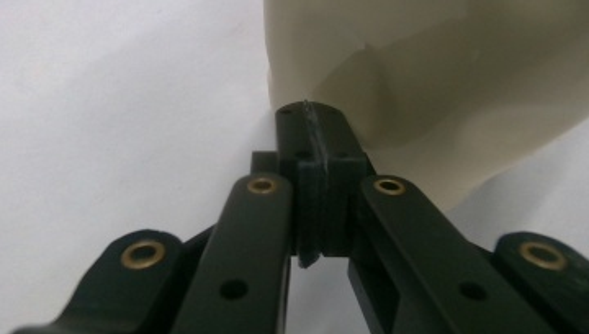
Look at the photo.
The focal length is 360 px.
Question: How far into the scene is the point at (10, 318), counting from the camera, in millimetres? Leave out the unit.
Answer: 116

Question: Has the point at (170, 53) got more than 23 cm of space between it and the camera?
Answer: No.

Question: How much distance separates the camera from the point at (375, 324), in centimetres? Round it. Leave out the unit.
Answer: 8

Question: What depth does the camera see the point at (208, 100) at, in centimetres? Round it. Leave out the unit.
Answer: 15

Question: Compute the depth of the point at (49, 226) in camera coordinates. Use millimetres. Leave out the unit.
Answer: 129

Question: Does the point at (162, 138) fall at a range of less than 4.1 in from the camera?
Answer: No.

